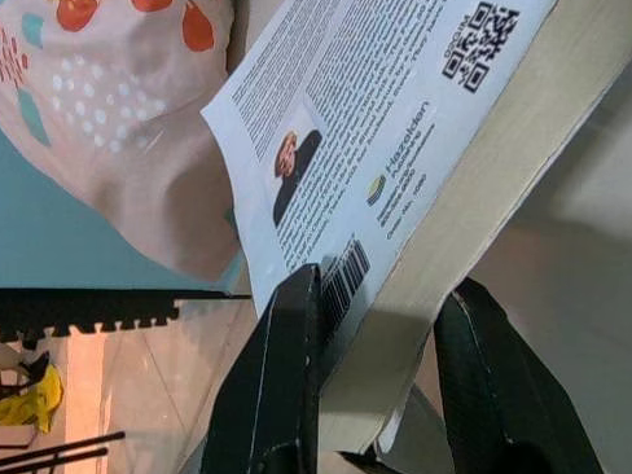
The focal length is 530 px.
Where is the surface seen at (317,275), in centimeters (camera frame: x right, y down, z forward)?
(0.1, 0.7, 10.6)

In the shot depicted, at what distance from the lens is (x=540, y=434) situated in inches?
2.67

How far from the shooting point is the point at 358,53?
0.14 m

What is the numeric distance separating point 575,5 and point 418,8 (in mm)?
47

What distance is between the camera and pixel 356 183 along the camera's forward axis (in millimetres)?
110

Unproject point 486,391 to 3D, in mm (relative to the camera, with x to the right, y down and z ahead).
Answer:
(24, 22, 74)

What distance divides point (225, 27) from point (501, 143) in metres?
0.28

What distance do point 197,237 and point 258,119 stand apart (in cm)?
20.2

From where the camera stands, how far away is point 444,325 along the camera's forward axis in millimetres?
89

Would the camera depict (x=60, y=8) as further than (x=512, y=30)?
Yes

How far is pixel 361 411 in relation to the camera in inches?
4.00

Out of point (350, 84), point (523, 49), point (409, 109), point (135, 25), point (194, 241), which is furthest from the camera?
point (194, 241)

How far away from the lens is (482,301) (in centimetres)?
8.6

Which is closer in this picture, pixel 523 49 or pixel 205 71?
pixel 523 49

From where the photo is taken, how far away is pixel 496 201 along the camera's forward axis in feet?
0.27

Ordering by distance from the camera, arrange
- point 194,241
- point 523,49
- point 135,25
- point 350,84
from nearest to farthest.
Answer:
point 523,49 → point 350,84 → point 135,25 → point 194,241

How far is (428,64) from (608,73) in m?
0.03

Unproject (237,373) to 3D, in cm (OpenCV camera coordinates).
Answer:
(-1.1, 2.0, 7.7)

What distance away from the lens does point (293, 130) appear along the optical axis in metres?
0.16

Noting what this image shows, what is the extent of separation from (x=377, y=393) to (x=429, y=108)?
0.05 meters

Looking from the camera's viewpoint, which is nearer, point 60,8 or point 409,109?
point 409,109

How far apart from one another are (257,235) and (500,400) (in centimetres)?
10.1

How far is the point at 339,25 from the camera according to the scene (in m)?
0.16
